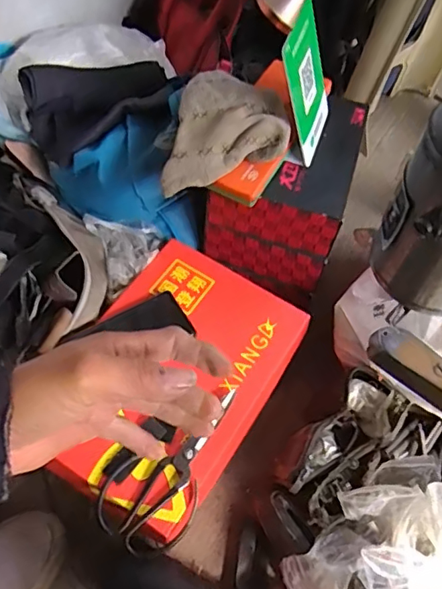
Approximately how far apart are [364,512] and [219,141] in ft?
1.41

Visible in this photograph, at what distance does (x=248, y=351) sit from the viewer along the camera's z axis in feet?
2.14

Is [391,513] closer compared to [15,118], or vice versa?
[391,513]

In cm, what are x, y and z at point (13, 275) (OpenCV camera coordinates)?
(-24.0, -2.2, 63.4)

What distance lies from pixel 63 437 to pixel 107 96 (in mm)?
529

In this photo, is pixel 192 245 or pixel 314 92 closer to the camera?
pixel 314 92

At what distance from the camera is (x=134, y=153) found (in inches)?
26.13

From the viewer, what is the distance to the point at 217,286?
692 mm

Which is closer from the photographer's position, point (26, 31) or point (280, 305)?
point (280, 305)

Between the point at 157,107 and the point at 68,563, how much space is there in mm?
547

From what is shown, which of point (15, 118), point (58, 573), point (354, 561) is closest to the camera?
point (354, 561)

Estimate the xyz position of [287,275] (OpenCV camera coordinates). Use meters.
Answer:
(0.089, -0.026, 0.722)

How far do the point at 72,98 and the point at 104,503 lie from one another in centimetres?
49.6

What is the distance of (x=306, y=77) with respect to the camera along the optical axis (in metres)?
0.62

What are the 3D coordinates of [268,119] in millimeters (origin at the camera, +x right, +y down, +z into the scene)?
(54, -197, 611)

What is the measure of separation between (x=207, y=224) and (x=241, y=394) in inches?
8.61

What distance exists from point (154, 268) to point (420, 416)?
14.76 inches

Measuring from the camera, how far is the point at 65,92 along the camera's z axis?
704mm

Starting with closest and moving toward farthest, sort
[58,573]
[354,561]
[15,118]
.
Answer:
[354,561]
[58,573]
[15,118]

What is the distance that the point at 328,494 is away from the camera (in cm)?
59.6

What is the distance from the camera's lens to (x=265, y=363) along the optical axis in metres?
0.65

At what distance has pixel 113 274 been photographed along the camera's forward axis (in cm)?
68.7

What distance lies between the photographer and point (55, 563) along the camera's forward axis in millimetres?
599
